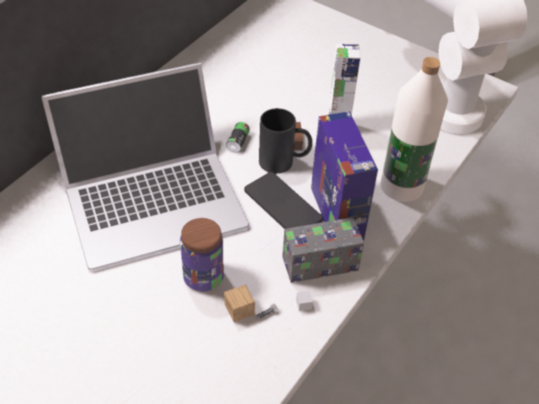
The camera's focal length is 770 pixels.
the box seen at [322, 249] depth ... 1.3 m
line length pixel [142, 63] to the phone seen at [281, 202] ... 0.5 m
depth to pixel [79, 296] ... 1.3 m
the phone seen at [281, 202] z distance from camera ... 1.5 m
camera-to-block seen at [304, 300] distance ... 1.3 m
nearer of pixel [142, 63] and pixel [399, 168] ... Pixel [399, 168]
